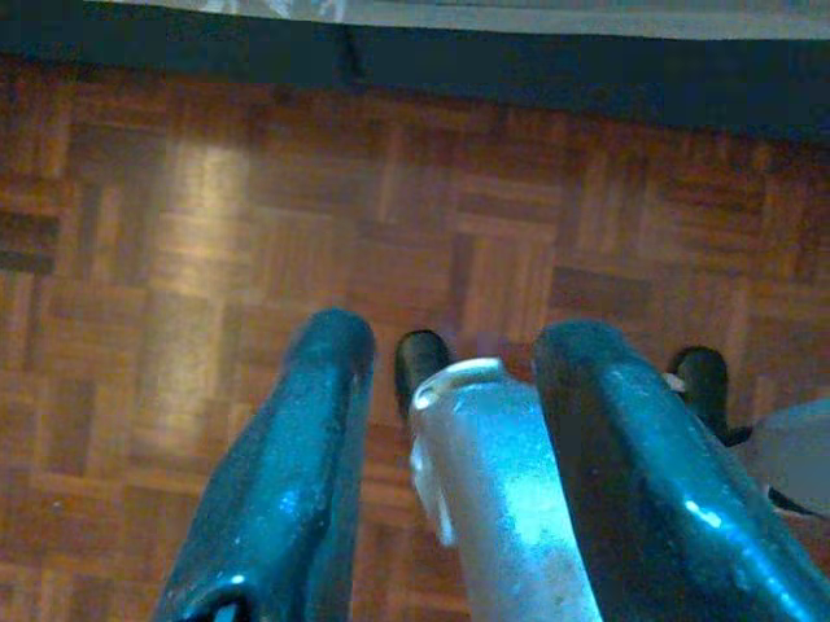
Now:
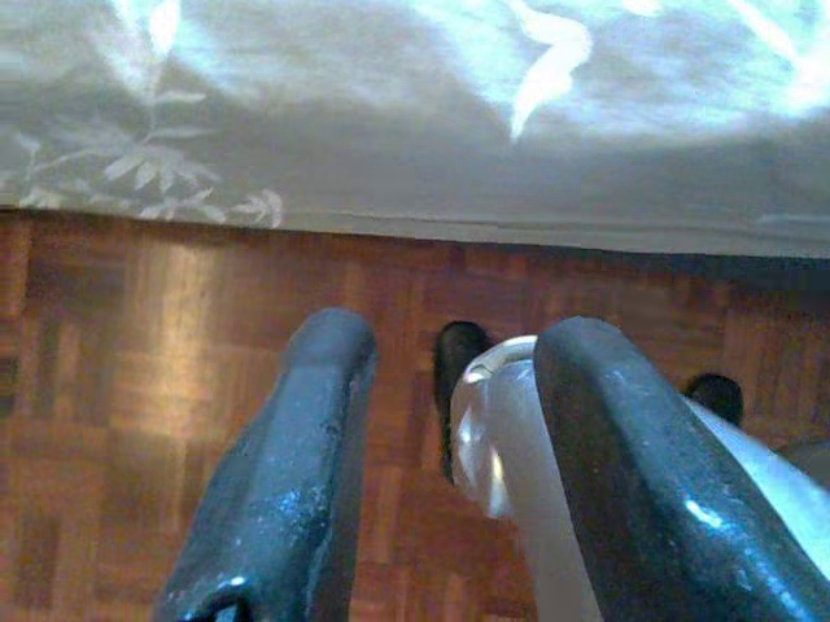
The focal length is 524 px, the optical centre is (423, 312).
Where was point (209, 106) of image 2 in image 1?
out of view
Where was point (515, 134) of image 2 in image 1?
out of view
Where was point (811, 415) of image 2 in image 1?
out of view
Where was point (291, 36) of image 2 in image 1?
out of view
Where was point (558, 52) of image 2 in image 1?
out of view
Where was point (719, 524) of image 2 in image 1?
on the gripper
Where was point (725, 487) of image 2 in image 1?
on the gripper
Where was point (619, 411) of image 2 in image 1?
on the gripper
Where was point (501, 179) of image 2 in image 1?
out of view
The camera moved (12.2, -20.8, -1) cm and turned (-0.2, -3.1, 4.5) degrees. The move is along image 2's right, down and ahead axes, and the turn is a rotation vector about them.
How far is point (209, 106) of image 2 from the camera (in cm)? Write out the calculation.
Same point in image 1: out of view, so can't triangulate
Depth ≈ 26.2 cm
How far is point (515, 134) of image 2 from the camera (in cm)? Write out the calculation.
Same point in image 1: out of view, so can't triangulate
Depth ≈ 25.3 cm
